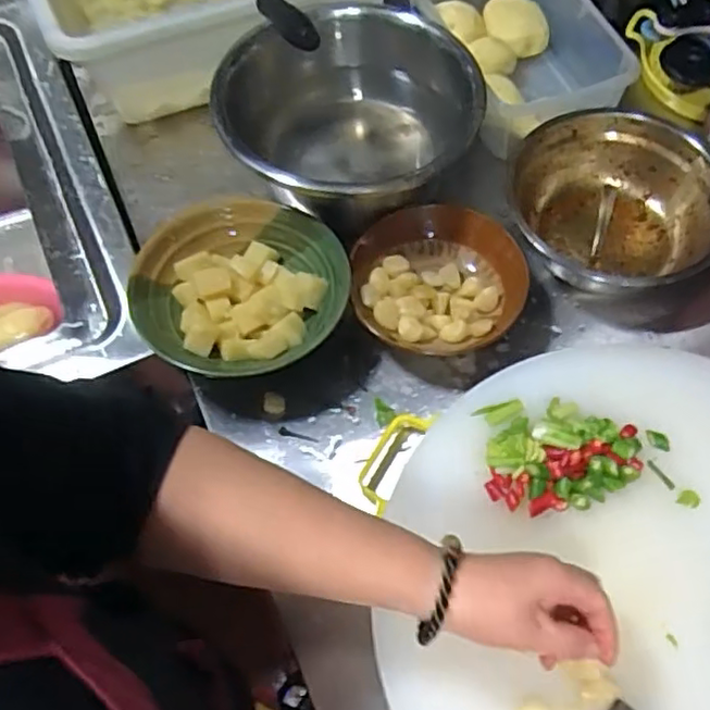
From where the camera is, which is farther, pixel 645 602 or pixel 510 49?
pixel 510 49

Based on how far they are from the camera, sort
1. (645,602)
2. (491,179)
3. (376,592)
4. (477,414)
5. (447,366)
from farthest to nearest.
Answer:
(491,179)
(447,366)
(477,414)
(645,602)
(376,592)

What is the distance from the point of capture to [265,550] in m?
0.374

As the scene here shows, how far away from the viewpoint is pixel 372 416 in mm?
607

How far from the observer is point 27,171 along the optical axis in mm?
737

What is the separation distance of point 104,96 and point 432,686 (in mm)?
641

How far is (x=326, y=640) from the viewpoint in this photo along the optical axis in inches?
20.43

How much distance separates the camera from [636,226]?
680mm

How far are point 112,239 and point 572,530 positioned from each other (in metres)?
0.494

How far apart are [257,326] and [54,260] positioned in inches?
8.58

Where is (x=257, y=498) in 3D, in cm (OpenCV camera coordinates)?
(-5.0, 7.7, 37.4)

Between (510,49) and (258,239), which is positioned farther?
(510,49)

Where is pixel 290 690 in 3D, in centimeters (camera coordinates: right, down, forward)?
(-9.7, 53.7, 110.0)

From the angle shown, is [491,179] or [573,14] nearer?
[491,179]

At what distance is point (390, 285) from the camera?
62.8cm

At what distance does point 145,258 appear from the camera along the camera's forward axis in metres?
0.628

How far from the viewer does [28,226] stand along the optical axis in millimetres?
934

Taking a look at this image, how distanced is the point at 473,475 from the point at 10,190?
2.347 feet

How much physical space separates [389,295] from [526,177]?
20.6 centimetres

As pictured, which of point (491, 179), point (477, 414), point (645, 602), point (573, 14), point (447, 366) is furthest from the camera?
point (573, 14)

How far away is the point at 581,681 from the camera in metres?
0.451

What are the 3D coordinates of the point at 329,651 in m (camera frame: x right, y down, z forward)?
(-0.016, 0.224, 0.516)

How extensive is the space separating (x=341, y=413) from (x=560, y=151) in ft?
1.134
